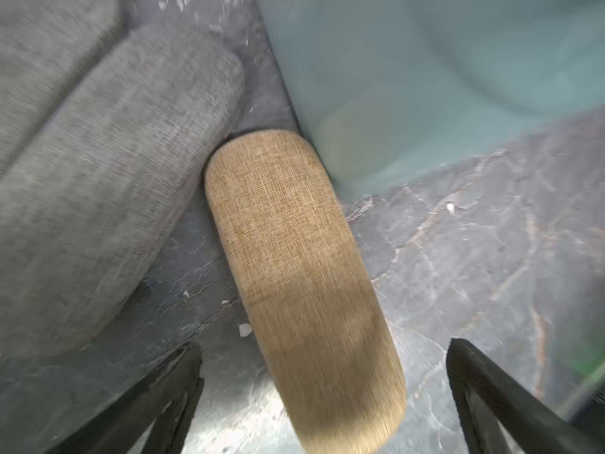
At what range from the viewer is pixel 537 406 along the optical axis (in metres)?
0.058

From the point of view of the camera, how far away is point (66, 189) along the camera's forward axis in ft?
0.362

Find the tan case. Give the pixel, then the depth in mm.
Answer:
(297, 256), 119 mm

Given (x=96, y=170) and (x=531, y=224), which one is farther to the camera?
(x=531, y=224)

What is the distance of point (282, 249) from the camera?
0.119m

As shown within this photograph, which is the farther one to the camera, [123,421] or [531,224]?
[531,224]

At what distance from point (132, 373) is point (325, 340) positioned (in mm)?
100

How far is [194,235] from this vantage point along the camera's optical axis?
0.489ft

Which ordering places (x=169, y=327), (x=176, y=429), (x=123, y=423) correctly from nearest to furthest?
(x=123, y=423) < (x=176, y=429) < (x=169, y=327)

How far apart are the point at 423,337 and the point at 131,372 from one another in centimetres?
16.6

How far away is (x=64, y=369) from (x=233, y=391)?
7.9 centimetres

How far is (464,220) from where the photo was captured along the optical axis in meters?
0.176

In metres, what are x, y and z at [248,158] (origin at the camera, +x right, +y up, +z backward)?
(-0.025, 0.031, -0.125)

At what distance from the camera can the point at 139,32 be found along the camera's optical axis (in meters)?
0.128

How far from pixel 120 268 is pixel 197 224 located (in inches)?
1.71

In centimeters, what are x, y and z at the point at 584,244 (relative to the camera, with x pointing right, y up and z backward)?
(23.4, -1.4, -19.0)

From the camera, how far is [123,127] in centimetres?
11.7

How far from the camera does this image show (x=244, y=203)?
121 millimetres
